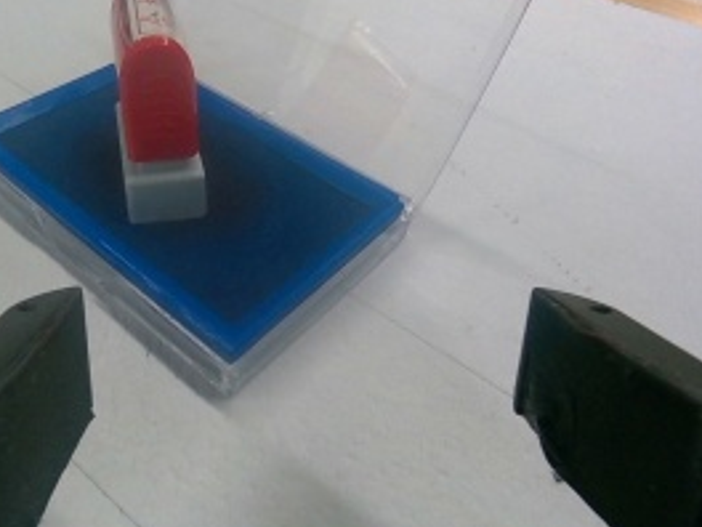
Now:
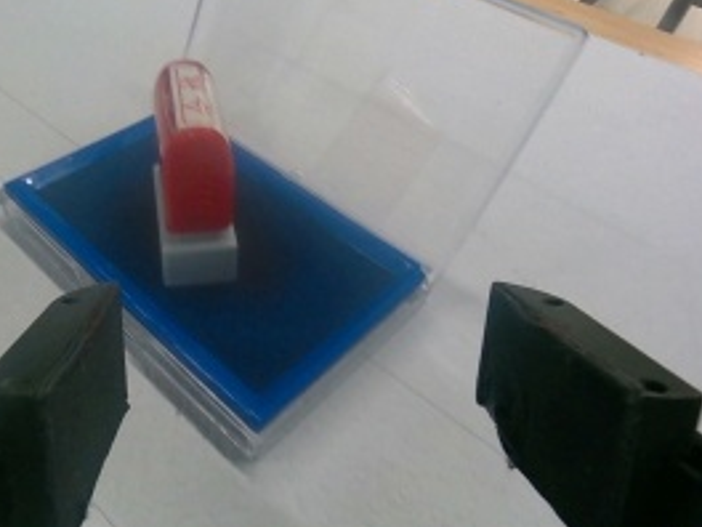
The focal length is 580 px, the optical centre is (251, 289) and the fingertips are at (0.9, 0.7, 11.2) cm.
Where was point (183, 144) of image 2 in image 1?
[140, 56]
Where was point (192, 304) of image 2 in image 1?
[161, 237]
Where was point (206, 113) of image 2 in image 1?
[164, 24]
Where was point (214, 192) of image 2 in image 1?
[176, 113]
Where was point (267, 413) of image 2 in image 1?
[242, 349]
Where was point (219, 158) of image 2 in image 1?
[180, 75]
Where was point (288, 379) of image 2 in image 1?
[263, 310]
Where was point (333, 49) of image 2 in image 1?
out of view
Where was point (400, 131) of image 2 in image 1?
[372, 76]
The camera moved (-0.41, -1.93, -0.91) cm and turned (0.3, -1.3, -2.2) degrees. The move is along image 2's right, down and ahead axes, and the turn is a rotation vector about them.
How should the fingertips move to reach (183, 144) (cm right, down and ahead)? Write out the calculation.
In image 1: (140, 56)
Lens distortion: small
Corrected for the turn = (140, 56) rotated by (-0.3, 1.3, 2.2) degrees = (163, 57)
Parallax in y = 57 - 144 = -87 px
Pixels from centre = 57 - 289 = -232 px
Depth = (focal length · move down - pixels from centre · move ahead) / parallax = (580 · (-1.93) - (-232) · (-0.91)) / (-87) = (-1119.4 - 211.12) / (-87) = -1330.52 / (-87) = 15.3 cm
Right of the camera = (x - centre x) · depth / focal length = (183 - 251) · 15.3 / 580 = -1.8 cm
Down from the camera = (y - centre y) · depth / focal length = (144 - 289) · 15.3 / 580 = -3.8 cm
Offset = (right, down, depth) - fingertips = (-1.8, -3.8, 15.3) - (0.9, 0.7, 11.2) = (-2.7, -4.5, 4.1) cm
Would the fingertips close on that exact spot? no
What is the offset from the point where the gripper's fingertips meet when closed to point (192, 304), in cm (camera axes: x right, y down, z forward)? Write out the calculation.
In image 1: (161, 237)
Lens distortion: small
Corrected for the turn = (161, 237) rotated by (-0.3, 1.3, 2.2) degrees = (176, 237)
Parallax in y = 237 - 304 = -67 px
Pixels from centre = 237 - 289 = -52 px
Depth = (focal length · move down - pixels from centre · move ahead) / parallax = (580 · (-1.93) - (-52) · (-0.91)) / (-67) = (-1119.4 - 47.32) / (-67) = -1166.72 / (-67) = 17.4 cm
Right of the camera = (x - centre x) · depth / focal length = (192 - 251) · 17.4 / 580 = -1.8 cm
Down from the camera = (y - centre y) · depth / focal length = (304 - 289) · 17.4 / 580 = 0.5 cm
Offset = (right, down, depth) - fingertips = (-1.8, 0.5, 17.4) - (0.9, 0.7, 11.2) = (-2.7, -0.2, 6.2) cm
Would the fingertips close on that exact spot? no
